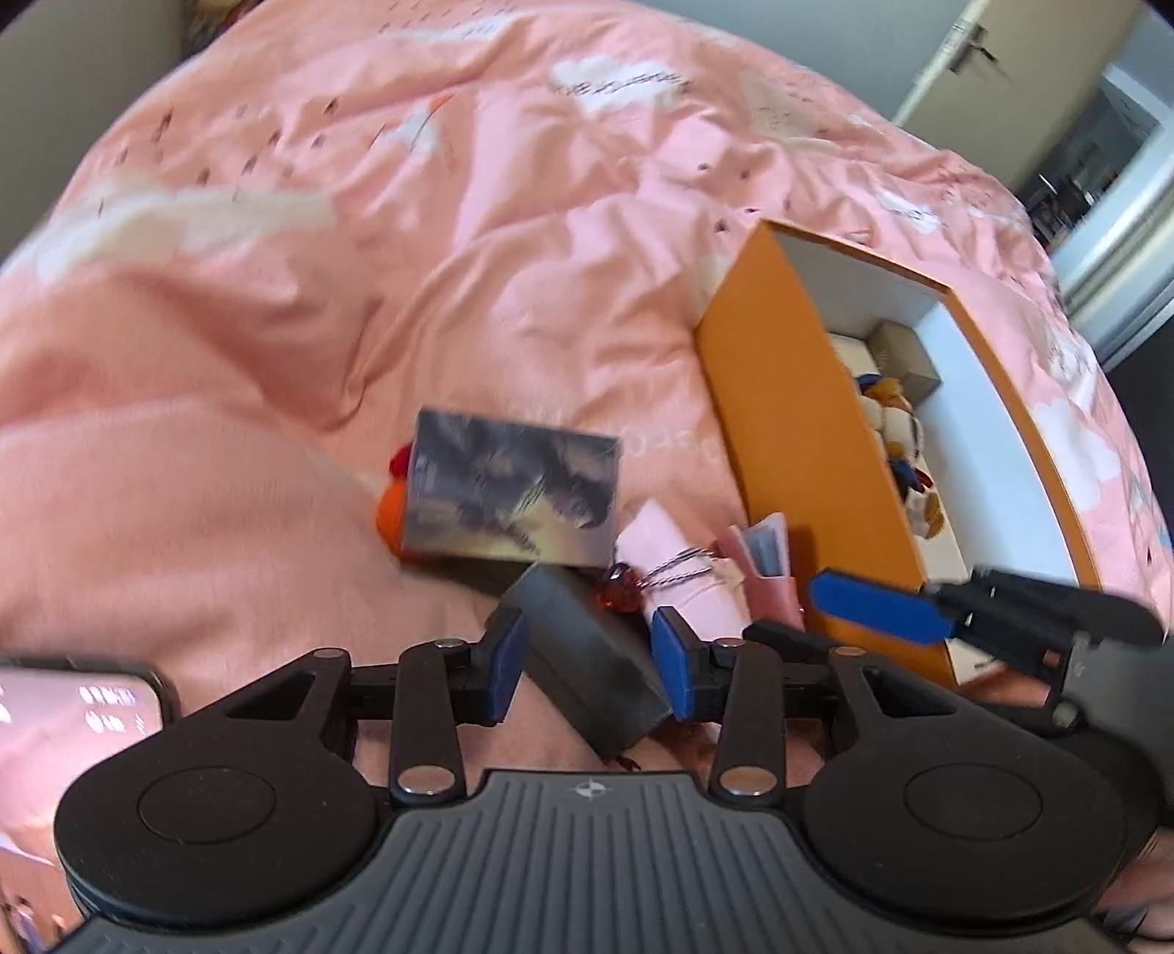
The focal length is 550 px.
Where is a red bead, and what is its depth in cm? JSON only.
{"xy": [617, 594], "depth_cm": 21.3}
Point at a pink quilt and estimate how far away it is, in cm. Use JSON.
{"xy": [365, 213], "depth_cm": 31.4}
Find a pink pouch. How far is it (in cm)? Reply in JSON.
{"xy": [760, 555], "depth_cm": 25.5}
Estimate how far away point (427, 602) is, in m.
0.189
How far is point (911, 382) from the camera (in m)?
0.392
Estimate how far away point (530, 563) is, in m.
0.217
